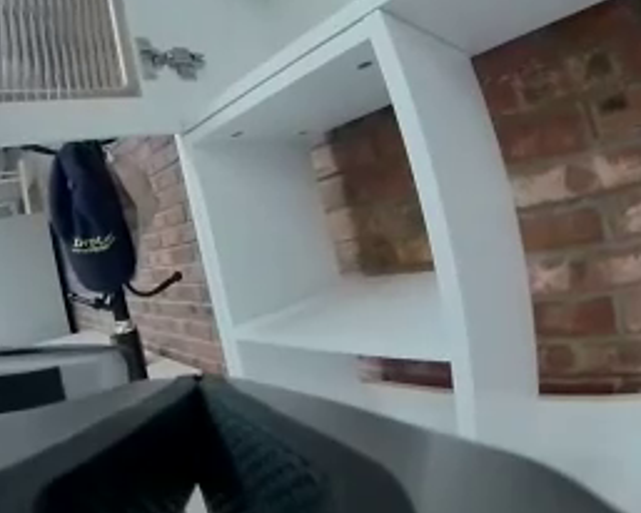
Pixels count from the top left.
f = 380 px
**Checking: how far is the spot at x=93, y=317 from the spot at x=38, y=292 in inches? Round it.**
19

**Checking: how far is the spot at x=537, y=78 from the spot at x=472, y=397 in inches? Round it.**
16

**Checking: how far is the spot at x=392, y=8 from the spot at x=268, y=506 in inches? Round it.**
12

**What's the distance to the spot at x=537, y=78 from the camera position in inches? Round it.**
18

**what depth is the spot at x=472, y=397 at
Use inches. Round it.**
11

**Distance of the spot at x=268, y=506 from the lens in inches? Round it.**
3

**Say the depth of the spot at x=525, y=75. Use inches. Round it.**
18

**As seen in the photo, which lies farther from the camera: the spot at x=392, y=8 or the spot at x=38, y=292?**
spot at x=38, y=292

